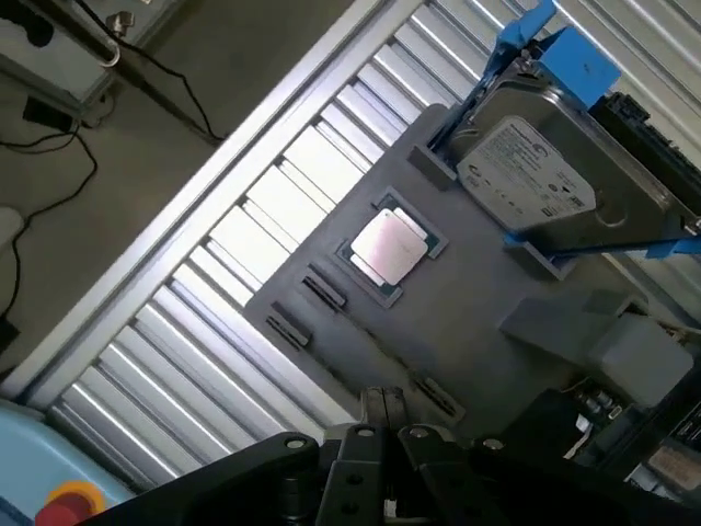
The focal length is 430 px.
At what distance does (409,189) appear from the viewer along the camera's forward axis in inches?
12.09

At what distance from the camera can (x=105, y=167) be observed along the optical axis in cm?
117.5

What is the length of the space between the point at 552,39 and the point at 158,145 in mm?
1204

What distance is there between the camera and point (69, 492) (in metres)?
0.274

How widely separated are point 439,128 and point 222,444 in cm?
26.8

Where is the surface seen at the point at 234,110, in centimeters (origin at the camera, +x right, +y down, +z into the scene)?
(-30.1, -41.4, 112.7)

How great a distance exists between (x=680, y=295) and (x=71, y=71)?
1236mm

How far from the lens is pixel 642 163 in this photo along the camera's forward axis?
0.528ft

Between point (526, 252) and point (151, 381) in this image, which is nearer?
point (526, 252)

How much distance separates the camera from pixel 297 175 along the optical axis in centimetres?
31.6

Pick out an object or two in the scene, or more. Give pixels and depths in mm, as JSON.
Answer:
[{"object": "thin strip", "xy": [378, 345], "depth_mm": 307}, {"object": "holder", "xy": [472, 285], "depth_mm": 307}, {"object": "square silver processor", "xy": [385, 244], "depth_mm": 293}, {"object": "blue bracket", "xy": [578, 66], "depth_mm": 153}]

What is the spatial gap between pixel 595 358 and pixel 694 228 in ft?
0.207

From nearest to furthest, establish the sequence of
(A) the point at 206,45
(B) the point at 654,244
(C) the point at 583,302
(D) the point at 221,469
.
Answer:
(D) the point at 221,469 < (B) the point at 654,244 < (C) the point at 583,302 < (A) the point at 206,45

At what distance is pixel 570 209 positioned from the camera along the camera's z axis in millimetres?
216

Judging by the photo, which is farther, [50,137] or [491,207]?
[50,137]

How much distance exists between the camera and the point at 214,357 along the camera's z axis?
0.317m

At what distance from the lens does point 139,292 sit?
31.4 centimetres

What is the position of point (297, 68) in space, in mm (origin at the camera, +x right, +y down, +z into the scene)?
(-38, -145, 312)
